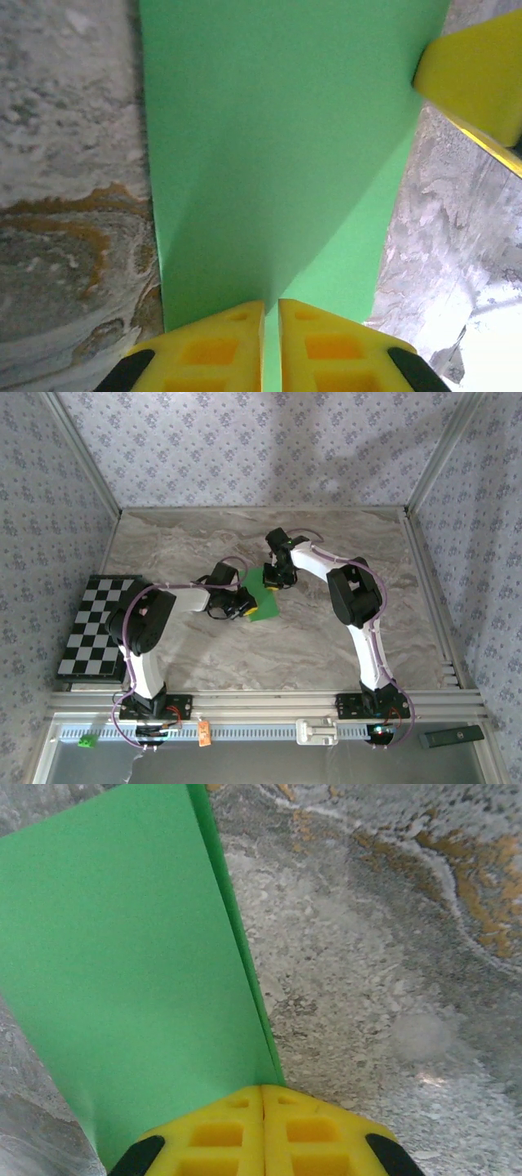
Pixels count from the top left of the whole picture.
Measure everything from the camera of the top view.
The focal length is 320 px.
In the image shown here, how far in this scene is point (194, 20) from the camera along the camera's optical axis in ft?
0.160

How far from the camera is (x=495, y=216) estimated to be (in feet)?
1.057

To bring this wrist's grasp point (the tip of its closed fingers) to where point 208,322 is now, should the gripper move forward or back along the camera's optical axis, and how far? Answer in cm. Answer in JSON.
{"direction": "back", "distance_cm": 1.9}

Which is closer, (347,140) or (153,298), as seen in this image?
(153,298)

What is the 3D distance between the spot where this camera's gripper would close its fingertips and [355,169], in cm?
5.1

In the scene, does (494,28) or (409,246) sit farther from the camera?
(409,246)

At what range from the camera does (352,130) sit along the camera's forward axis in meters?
0.090

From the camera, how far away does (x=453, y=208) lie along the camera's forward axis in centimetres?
19.9

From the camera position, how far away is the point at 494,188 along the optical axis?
10.29 inches

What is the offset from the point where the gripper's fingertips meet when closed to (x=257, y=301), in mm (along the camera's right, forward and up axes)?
(-3, -7, 7)

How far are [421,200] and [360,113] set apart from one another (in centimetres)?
8.3

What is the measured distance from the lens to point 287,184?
0.260 feet

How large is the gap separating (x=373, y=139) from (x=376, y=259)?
6.3 cm

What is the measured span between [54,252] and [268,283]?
56mm

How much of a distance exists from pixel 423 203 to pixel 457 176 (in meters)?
0.041

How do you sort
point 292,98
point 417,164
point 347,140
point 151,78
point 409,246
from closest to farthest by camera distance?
point 151,78 < point 292,98 < point 347,140 < point 417,164 < point 409,246

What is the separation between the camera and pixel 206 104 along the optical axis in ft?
0.183

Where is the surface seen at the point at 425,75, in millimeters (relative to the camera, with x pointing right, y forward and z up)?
(49, 96, 37)

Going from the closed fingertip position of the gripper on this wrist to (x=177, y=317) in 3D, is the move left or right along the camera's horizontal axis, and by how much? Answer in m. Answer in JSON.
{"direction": "left", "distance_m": 0.021}

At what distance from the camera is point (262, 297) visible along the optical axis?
9.1 centimetres

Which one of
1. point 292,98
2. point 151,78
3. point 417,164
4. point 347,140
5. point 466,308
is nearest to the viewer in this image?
point 151,78

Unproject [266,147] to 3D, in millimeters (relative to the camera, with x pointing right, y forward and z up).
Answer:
(0, 69, 11)

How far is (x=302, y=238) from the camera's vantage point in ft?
0.307

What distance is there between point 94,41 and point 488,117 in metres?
0.086

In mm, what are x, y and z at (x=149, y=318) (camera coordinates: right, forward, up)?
(-24, 66, -25)

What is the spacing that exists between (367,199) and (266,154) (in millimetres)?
56

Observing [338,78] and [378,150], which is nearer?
[338,78]
